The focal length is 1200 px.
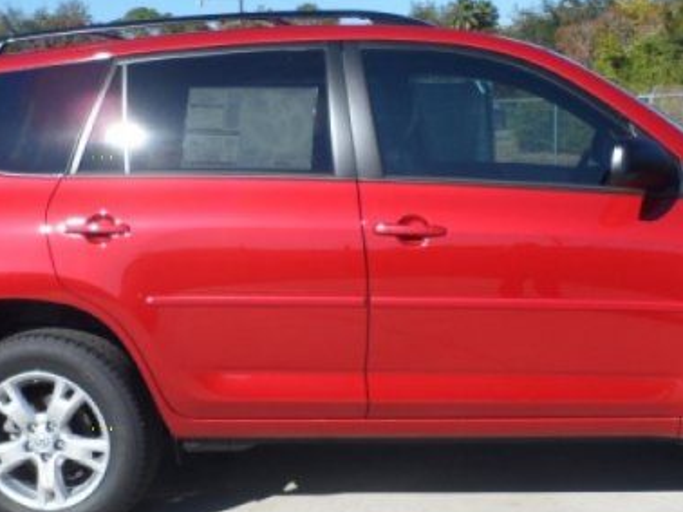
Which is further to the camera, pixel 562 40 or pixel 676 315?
pixel 562 40

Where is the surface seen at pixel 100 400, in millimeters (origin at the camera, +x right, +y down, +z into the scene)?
(-866, 524, 4395)

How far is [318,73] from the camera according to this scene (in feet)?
14.5

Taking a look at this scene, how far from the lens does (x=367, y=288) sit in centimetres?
420

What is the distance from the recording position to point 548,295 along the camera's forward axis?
4.12m

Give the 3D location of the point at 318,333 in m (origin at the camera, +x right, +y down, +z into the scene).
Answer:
(-0.08, 0.28, 4.26)

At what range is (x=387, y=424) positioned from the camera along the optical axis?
14.3ft

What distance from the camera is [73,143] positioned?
4.49 meters

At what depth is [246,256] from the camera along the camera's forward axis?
4254 mm

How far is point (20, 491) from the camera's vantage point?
4.50 metres

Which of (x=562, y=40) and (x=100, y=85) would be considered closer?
(x=100, y=85)

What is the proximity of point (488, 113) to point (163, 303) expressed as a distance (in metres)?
1.36

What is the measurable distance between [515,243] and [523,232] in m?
0.05

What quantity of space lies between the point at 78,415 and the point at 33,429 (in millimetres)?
165

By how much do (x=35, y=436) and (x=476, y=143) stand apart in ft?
6.34

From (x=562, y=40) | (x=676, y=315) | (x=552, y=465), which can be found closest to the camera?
(x=676, y=315)

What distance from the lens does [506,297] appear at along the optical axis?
4.14 m

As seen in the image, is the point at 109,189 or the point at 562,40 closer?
the point at 109,189

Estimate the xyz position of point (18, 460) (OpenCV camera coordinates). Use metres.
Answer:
(-1.17, 0.75, 4.46)

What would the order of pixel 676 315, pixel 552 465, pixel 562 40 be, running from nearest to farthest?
1. pixel 676 315
2. pixel 552 465
3. pixel 562 40

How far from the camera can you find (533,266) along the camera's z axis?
4.12 meters

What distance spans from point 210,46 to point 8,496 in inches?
71.5

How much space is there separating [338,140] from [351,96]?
18 cm
